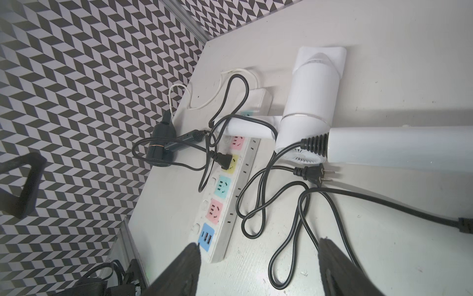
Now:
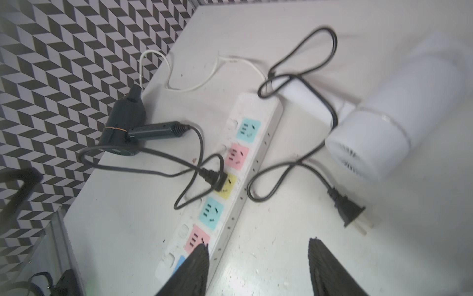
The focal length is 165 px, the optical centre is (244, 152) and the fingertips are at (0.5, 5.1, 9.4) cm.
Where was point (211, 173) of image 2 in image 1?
[219, 155]
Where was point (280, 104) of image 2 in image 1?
[267, 92]
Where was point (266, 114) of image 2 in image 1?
[257, 102]
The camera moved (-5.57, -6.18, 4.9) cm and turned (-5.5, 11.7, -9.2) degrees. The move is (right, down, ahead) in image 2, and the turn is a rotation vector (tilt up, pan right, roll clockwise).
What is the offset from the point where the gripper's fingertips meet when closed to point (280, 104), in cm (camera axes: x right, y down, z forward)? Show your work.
Match in image 1: (267, 92)
Lens distortion: small
With the camera's turn undone = (267, 92) rotated by (5.5, -11.7, 9.2) degrees = (244, 76)
Parallax in x = 244 - 280 = -36 px
Pixels from centre = 244 - 244 = 0 px
Depth = (focal length × move right - pixels from centre × move ahead) / parallax = (165 × (-5.57) - 0 × 4.9) / (-36) = (-919.05 - 0) / (-36) = -919.05 / (-36) = 25.5 cm
Right of the camera ≈ 5.6 cm
Down from the camera ≈ -7.0 cm
From the fingertips = (right, down, depth) - fingertips = (5.6, -7.0, 25.5) - (0.5, 5.1, 9.4) = (5.1, -12.1, 16.1) cm
Would closing now pinch that exact spot? no
